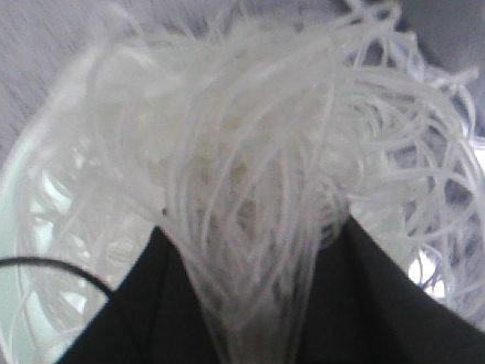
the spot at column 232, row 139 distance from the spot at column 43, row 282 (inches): 6.4
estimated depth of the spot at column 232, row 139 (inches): 4.5
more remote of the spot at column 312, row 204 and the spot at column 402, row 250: spot at column 402, row 250
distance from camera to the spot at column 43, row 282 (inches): 9.6
